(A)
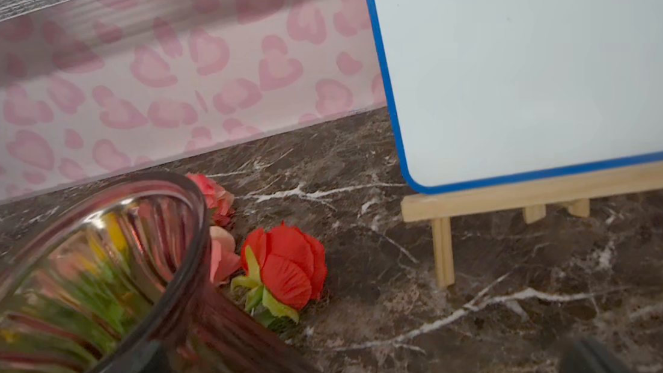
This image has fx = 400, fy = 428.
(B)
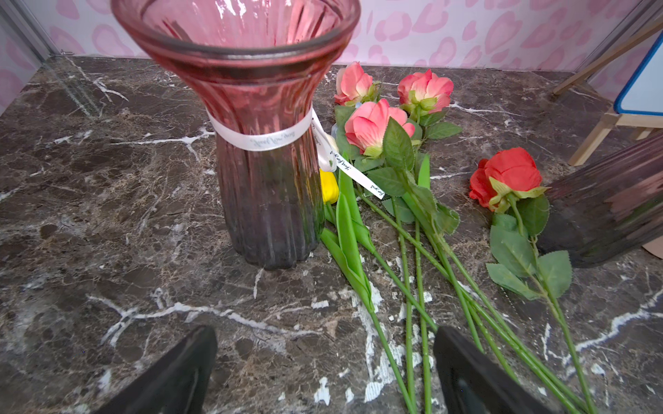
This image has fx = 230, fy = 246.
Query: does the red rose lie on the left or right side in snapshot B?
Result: right
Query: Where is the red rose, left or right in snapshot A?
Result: left
